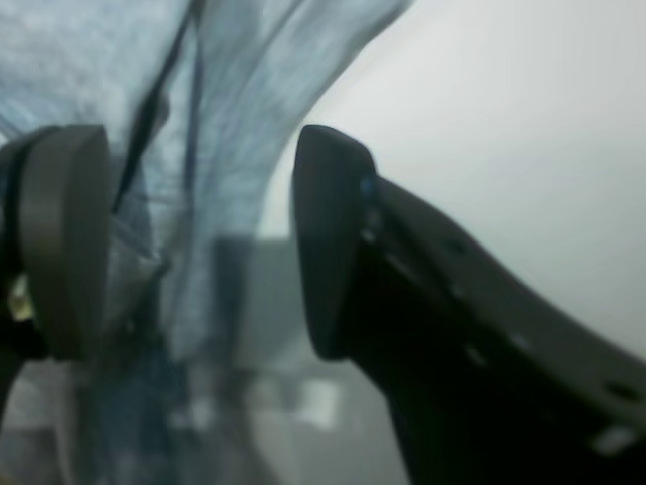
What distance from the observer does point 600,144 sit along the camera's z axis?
0.138 metres

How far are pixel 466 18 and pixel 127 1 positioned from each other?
0.079 m

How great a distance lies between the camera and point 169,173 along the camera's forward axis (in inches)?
4.78

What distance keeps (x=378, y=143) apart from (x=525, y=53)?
0.039 meters

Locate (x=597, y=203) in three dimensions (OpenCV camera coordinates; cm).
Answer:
(6.3, -1.0, 14.1)

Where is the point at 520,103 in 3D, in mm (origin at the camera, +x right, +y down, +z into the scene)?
(46, -33, 137)

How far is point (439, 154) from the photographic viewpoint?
0.139m

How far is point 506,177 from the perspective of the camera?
0.460 feet

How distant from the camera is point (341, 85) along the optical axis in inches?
5.15

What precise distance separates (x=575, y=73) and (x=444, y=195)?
40 mm

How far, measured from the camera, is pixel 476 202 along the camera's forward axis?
0.141m

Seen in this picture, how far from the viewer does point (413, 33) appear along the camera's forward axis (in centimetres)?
13.4

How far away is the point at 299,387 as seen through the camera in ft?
0.497

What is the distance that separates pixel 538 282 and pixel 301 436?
0.240ft

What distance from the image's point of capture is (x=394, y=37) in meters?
0.134

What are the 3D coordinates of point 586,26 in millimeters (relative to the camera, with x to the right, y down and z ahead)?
(60, -50, 133)

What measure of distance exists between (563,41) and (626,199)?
0.040 metres
